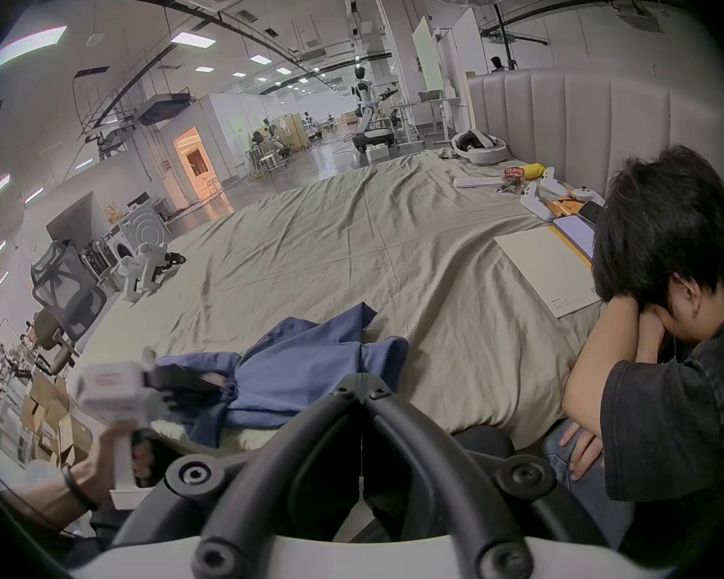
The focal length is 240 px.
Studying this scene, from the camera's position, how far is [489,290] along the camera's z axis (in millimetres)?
334

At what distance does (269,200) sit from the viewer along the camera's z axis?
3.474 ft

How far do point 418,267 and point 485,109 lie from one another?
35.47 inches

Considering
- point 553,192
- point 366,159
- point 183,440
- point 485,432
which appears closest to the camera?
point 485,432

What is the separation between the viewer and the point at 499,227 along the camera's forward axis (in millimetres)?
435

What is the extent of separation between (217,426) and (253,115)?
27.586ft

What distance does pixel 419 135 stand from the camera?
12.775ft

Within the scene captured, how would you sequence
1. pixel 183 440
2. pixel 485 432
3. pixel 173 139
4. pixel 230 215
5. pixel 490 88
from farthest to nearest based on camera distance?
pixel 173 139 → pixel 230 215 → pixel 490 88 → pixel 183 440 → pixel 485 432

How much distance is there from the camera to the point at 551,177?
0.482 metres

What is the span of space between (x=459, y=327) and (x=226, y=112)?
27.100 ft

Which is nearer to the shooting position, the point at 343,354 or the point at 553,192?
the point at 343,354

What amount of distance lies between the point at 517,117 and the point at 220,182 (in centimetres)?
779.5

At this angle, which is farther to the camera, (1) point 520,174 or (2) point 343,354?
(1) point 520,174

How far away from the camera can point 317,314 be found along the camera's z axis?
1.296 ft

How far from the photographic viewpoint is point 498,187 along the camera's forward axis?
56.6cm

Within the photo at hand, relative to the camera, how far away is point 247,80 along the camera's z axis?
192.71 inches

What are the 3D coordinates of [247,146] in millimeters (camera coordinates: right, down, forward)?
(-3558, -4404, 6009)

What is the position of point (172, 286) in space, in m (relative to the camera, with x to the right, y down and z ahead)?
(-0.657, -0.003, 0.666)

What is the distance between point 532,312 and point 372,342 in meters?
0.233

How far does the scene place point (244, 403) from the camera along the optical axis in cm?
27.2

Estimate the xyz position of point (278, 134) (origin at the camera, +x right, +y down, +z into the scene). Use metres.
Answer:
(-2.498, -4.569, 5.845)

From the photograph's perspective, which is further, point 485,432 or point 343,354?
point 343,354

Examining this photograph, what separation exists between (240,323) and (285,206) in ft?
2.057
